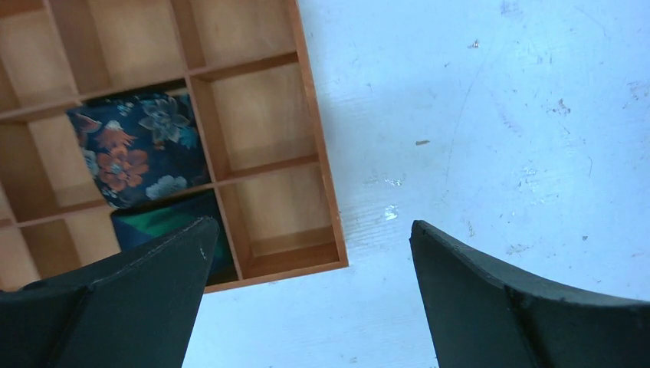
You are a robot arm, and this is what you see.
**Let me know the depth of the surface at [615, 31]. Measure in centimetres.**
28 centimetres.

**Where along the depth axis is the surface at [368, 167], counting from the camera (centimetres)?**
30 centimetres.

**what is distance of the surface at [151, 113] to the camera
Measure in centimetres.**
22 centimetres.

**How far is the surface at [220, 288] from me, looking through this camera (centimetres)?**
28 centimetres.

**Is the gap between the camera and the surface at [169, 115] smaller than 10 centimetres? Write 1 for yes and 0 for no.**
0

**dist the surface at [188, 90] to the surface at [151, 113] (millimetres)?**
49 millimetres.

